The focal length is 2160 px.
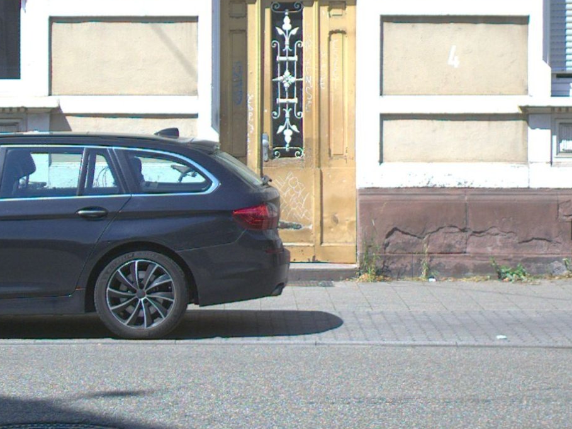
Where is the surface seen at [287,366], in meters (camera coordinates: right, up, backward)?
(0.01, -0.95, -13.61)

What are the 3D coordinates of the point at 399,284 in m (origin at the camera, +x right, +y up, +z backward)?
(1.04, -0.63, -19.90)

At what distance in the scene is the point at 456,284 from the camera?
19.8m

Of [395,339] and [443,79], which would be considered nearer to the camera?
[395,339]

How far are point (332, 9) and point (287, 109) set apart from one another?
3.41ft

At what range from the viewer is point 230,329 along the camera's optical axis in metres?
16.2

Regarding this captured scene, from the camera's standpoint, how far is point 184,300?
15.4 m

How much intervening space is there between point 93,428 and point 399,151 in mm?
10049

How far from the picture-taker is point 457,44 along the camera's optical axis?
20254mm

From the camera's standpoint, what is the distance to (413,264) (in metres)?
20.2

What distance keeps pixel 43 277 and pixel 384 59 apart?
19.1 ft

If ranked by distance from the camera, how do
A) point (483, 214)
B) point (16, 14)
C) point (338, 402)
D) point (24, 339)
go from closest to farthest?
point (338, 402) < point (24, 339) < point (483, 214) < point (16, 14)

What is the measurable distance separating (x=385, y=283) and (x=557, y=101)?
92.9 inches

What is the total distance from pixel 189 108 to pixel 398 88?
77.5 inches

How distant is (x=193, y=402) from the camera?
11.4 meters

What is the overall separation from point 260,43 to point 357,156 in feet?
4.65

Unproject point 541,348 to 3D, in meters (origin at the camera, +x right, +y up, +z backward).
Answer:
(1.81, -0.94, -15.37)

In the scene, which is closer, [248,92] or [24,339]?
[24,339]

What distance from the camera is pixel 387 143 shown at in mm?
20229

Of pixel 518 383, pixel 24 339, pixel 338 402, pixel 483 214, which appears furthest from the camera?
pixel 483 214

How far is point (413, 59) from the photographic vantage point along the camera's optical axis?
20222 mm

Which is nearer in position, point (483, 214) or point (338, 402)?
point (338, 402)

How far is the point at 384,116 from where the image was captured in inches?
797
